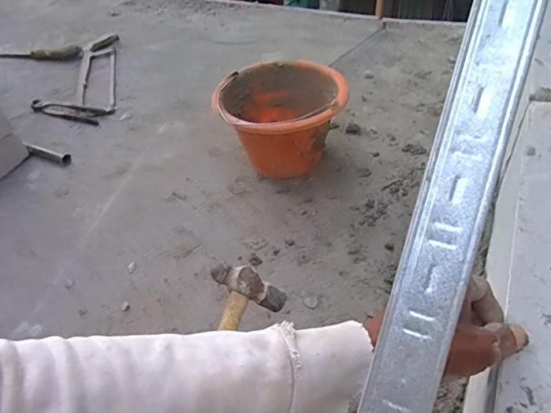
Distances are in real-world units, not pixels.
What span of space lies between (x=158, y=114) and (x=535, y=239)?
0.927 m

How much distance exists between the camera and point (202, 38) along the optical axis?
4.858ft

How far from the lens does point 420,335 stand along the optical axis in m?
0.229

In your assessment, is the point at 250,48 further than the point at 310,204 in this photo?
Yes

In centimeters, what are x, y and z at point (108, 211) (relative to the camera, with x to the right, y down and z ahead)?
(-32.9, 1.0, 88.4)

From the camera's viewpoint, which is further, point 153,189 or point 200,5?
point 200,5

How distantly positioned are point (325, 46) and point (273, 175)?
0.650 metres

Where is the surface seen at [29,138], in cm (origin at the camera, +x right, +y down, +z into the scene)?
(-59.5, -16.5, 108.6)

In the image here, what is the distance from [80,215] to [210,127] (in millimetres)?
352

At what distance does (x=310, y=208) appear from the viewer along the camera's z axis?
0.853 m

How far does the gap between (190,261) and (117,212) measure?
20.6 cm

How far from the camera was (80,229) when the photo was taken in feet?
2.800

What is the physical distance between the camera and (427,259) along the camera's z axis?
0.232 meters

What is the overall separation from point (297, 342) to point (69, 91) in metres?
1.238

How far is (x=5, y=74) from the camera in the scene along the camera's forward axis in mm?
1361

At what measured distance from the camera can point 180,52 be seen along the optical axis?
1392 millimetres

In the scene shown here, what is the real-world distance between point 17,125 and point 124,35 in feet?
1.731

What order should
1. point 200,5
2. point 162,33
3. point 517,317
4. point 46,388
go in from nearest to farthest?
point 46,388 < point 517,317 < point 162,33 < point 200,5

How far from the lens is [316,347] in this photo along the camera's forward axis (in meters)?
0.288

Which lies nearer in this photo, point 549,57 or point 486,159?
point 486,159

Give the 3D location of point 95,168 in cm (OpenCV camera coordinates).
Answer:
(-39.7, -8.5, 99.2)

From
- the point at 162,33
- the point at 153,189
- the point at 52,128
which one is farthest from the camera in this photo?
the point at 162,33

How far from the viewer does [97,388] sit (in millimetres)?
226
